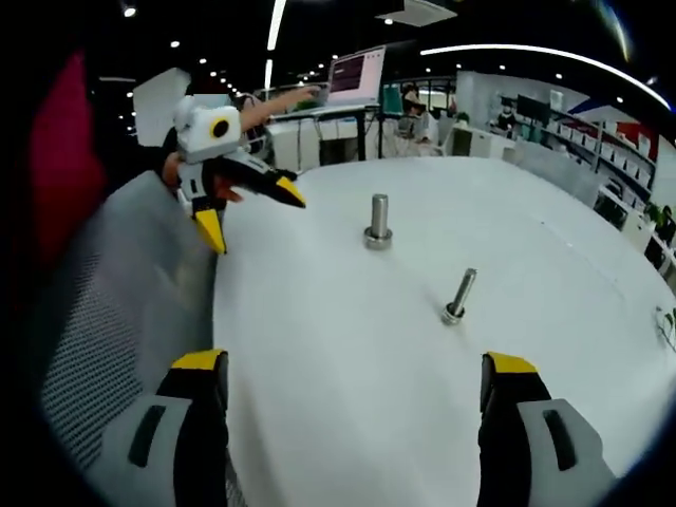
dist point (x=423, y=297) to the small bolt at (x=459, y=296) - 5 cm
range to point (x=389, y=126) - 182 cm
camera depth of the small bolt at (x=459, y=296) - 17 cm
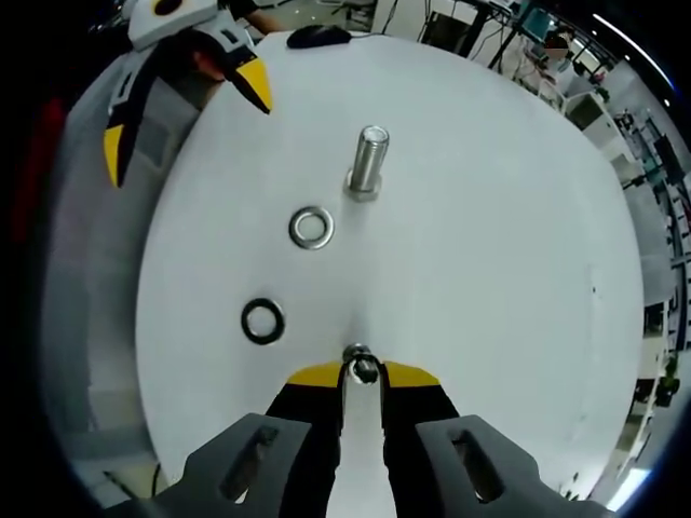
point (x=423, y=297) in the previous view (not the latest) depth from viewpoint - 21 cm
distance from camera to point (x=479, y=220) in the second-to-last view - 34 cm
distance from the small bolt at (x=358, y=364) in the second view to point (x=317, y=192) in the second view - 14 cm
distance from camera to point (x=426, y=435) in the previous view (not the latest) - 11 cm
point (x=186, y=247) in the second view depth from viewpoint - 16 cm
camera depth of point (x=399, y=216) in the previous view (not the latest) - 35 cm
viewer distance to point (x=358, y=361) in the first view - 16 cm
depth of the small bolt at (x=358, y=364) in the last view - 13 cm
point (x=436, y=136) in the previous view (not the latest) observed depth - 208 cm
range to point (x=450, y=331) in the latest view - 17 cm
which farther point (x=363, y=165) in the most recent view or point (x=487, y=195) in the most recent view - point (x=487, y=195) in the most recent view
